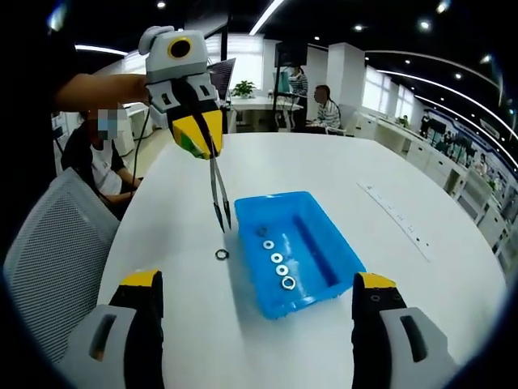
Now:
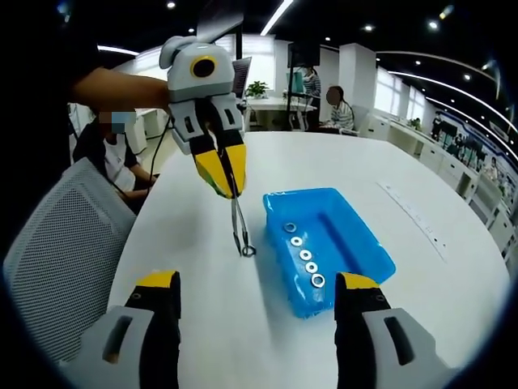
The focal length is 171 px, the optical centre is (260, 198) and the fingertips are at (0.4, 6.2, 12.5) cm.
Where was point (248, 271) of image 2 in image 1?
[222, 274]
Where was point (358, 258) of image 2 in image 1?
[331, 260]
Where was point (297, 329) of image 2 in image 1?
[267, 329]
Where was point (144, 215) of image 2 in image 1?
[128, 219]
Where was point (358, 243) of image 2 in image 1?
[330, 246]
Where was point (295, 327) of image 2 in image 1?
[265, 328]
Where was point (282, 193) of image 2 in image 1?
[254, 198]
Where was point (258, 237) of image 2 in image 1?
[231, 241]
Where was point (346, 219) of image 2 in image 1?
[319, 222]
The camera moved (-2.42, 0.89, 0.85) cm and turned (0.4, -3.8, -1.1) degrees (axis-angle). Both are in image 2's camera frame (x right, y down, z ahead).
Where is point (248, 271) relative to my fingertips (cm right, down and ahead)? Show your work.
Same point in image 1: (222, 274)
Lens distortion: too large to triangulate
Depth by eye ≈ 20.0 cm
Right of the camera ≈ -1.4 cm
Down from the camera ≈ 9.2 cm
From the fingertips = (right, down, depth) - fingertips = (-1.4, 9.2, 20.0) - (0.4, 6.2, 12.5) = (-1.8, 3.0, 7.5) cm
Would the fingertips close on that exact spot? no
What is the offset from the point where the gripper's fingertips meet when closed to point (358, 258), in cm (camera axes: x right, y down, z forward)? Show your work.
Same point in image 1: (331, 260)
Lens distortion: too large to triangulate
Depth by eye ≈ 19.7 cm
Right of the camera ≈ 13.6 cm
Down from the camera ≈ 8.2 cm
From the fingertips = (right, down, depth) - fingertips = (13.6, 8.2, 19.7) - (0.4, 6.2, 12.5) = (13.2, 2.0, 7.2) cm
Would the fingertips close on that exact spot? no
